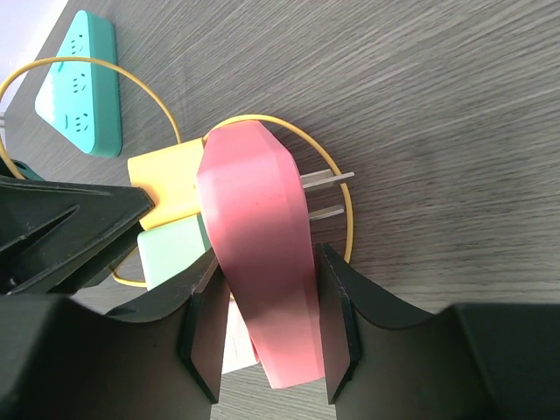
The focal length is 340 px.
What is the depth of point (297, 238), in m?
0.11
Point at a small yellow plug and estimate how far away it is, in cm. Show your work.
Location: (164, 172)
Edge pixels: (162, 149), (181, 218)
Apparent size = √((181 - 162)² + (218 - 149)²) = 72 px
Real size ≈ 3.9 cm
Distance = focal length × real size / apparent size = 340 × 3.9 / 72 = 18.4 cm
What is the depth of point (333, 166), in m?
0.19
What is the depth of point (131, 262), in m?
0.36
